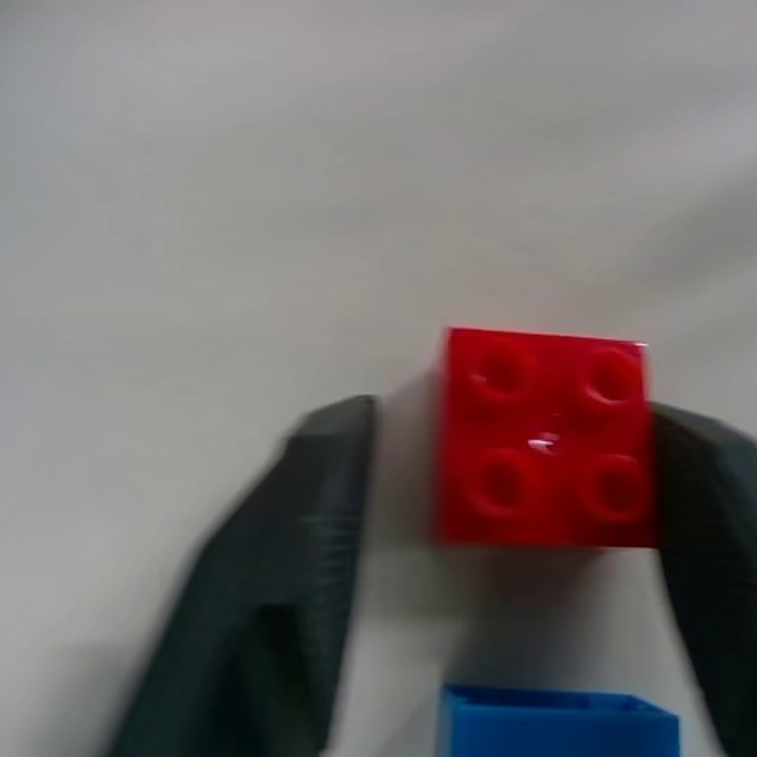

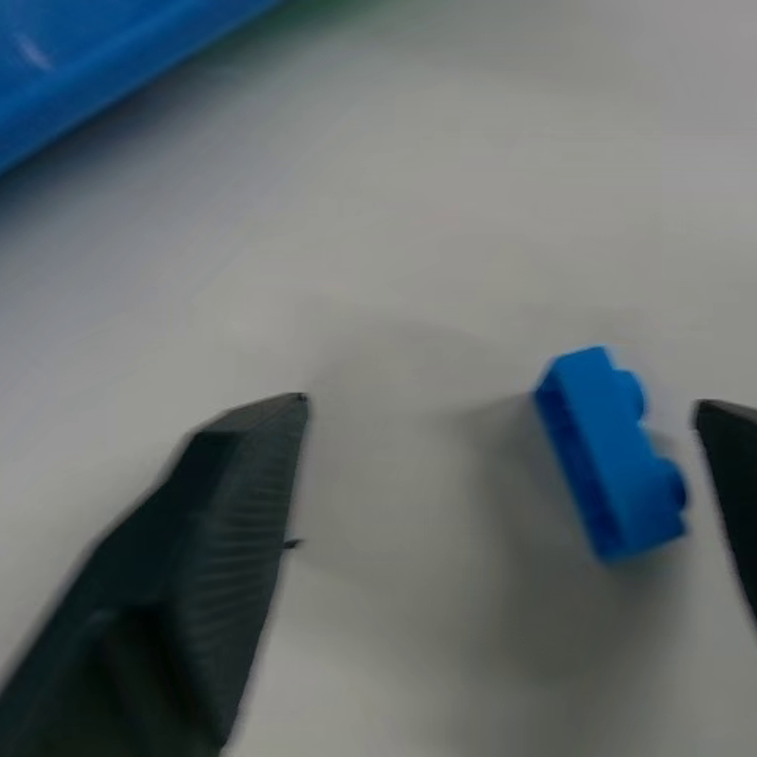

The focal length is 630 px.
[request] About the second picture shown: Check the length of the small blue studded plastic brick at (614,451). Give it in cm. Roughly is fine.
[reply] 3
